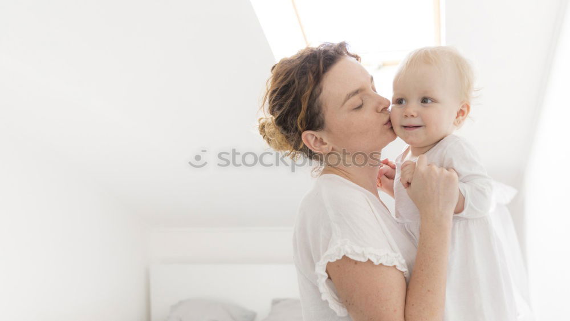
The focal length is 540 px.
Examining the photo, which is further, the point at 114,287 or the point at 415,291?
the point at 114,287

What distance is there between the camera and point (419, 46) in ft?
9.79

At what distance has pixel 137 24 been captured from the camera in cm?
212

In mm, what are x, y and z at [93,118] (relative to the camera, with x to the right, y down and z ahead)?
(-1051, -230, 2949)

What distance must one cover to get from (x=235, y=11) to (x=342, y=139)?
953 mm

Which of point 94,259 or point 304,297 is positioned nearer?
point 304,297

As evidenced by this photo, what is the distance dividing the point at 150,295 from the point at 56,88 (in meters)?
2.33

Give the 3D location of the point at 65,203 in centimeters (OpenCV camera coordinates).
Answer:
(-145, 28, 357)

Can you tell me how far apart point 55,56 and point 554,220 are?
7.76 feet

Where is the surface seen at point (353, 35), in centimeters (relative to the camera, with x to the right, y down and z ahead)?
(39, -70, 303)

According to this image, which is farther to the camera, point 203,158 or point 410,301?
point 203,158

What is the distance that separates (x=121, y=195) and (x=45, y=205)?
80 cm

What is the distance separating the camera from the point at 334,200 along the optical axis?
1.23 m

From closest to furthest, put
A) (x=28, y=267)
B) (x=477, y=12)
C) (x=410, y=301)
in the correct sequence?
(x=410, y=301) < (x=477, y=12) < (x=28, y=267)

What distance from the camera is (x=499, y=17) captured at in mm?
2164

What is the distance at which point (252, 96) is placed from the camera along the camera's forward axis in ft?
9.04

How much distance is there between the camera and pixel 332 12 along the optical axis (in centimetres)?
288

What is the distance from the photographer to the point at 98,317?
3.86 meters

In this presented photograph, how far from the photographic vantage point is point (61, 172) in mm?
3553

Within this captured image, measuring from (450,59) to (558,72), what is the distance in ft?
3.89

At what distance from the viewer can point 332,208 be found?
3.99 feet

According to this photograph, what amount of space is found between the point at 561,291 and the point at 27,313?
289cm

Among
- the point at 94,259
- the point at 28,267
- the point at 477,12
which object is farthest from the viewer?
the point at 94,259
